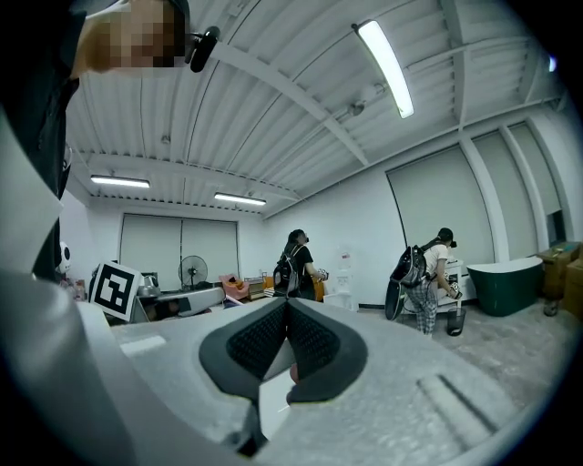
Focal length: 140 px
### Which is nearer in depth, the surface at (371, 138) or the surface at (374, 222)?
the surface at (371, 138)

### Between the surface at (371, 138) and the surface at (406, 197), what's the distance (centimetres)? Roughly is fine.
approximately 117 centimeters

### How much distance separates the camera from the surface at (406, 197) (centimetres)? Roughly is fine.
approximately 194 centimeters

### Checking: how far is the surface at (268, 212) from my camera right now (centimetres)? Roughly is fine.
approximately 467 centimeters

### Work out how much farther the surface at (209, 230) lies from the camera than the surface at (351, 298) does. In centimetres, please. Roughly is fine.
approximately 174 centimeters

